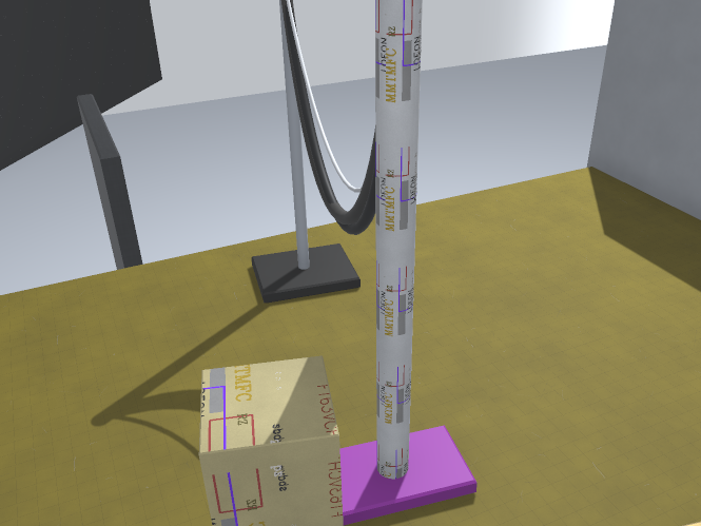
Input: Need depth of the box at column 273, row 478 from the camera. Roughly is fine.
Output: About 36 cm
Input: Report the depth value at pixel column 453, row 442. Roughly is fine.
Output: About 59 cm
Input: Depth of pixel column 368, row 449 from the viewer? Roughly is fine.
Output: About 58 cm
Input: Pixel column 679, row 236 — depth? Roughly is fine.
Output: About 93 cm
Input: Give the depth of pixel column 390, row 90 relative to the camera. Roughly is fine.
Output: About 39 cm
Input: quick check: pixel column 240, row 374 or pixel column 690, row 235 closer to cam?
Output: Pixel column 240, row 374
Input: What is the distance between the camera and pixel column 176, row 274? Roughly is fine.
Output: About 87 cm
